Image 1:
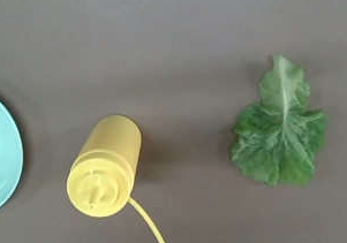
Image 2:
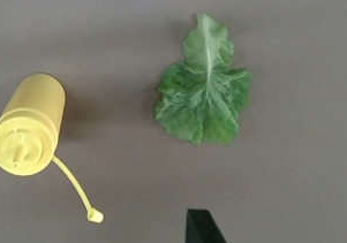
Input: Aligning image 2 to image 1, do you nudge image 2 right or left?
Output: right
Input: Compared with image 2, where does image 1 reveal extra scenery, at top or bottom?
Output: top
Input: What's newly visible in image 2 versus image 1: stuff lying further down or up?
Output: down
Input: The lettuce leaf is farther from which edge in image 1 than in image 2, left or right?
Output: left
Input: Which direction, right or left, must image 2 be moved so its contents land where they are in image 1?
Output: right
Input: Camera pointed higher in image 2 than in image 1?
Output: no
